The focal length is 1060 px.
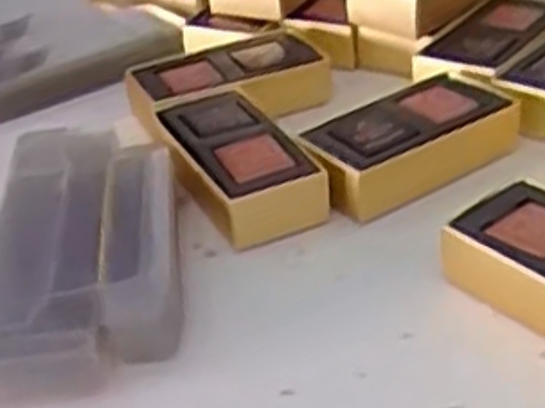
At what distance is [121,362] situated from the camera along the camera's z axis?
1.488 feet

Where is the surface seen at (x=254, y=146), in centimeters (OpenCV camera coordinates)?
(-0.9, -3.0, 55.1)

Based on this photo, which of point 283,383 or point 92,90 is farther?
point 92,90

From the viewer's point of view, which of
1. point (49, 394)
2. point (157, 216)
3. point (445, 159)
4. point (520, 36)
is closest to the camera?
point (49, 394)

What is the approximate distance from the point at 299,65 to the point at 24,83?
0.563 ft

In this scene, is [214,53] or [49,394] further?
[214,53]

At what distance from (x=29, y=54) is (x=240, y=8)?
0.140m

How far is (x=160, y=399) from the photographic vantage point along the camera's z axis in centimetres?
44.6

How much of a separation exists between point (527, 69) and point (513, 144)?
0.047 m

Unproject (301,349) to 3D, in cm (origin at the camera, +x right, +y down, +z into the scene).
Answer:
(1.3, 6.4, 46.8)

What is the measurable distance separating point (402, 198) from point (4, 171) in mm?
219

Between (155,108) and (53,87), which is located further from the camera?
(53,87)

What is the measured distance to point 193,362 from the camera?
46.2cm

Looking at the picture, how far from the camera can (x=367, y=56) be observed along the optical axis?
0.678 meters

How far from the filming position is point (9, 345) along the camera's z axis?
436 millimetres

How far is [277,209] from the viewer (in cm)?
52.4

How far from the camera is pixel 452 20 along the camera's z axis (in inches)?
26.10

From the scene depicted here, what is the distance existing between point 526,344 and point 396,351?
55 mm

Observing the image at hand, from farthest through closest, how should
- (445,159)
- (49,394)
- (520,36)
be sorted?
(520,36), (445,159), (49,394)

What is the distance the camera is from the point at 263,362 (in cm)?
46.2

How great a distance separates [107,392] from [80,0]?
38.1 centimetres

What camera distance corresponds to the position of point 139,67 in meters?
0.645

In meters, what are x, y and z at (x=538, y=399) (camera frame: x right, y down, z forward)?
(0.105, 0.077, 0.423)
